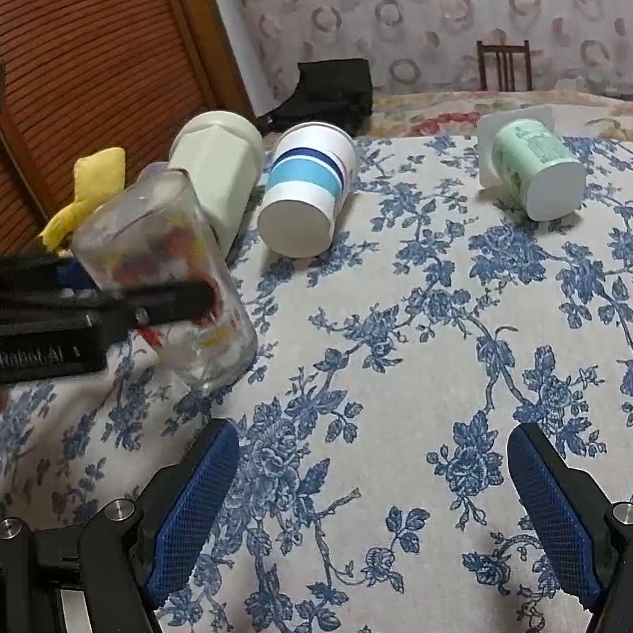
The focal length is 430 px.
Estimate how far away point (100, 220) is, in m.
0.15
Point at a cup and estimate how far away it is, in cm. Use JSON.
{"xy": [313, 173], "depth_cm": 25.9}
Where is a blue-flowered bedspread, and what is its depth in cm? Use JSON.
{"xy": [370, 594], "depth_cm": 12.8}
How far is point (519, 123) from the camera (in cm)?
25.5
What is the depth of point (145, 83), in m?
0.93
